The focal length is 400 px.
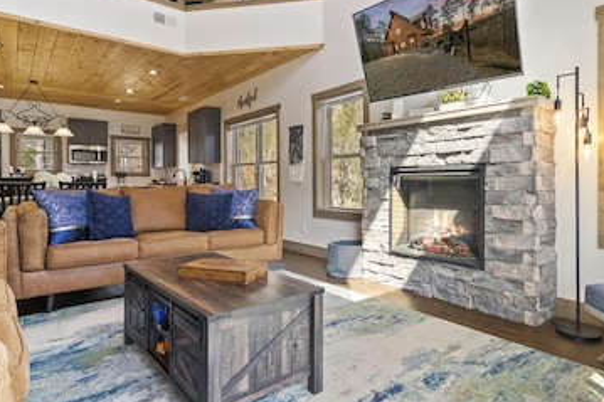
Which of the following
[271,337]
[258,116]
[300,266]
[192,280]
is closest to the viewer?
[271,337]

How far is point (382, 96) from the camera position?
3731mm

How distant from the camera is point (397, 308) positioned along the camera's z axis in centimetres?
301

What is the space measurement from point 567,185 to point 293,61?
3756 mm

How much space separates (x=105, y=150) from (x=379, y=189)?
6.72 m

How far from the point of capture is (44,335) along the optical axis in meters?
2.71

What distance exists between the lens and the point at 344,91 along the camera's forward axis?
4.52 meters

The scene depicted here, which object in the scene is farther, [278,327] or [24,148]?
[24,148]

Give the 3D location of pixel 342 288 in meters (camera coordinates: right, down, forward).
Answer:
(0.38, 0.77, 3.62)

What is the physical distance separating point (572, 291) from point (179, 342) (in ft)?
8.29

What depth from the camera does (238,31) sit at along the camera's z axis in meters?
4.76

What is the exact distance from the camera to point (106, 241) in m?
3.54

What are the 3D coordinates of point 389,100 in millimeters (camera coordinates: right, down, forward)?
(857, -971, 3771)

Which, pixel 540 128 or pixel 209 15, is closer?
pixel 540 128

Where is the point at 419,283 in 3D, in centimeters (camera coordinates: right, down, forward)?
(102, 70, 338)

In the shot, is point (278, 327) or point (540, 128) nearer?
point (278, 327)

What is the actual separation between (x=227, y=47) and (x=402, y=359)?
3.98m

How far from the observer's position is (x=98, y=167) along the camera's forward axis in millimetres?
8605

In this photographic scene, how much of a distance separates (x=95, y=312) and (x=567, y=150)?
3577 mm

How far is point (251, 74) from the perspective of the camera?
6.12 m

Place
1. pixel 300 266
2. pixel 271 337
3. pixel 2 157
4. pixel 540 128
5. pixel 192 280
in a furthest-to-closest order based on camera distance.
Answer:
pixel 2 157
pixel 300 266
pixel 540 128
pixel 192 280
pixel 271 337

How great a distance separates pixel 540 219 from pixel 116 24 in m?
4.49

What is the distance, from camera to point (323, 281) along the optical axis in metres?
3.88
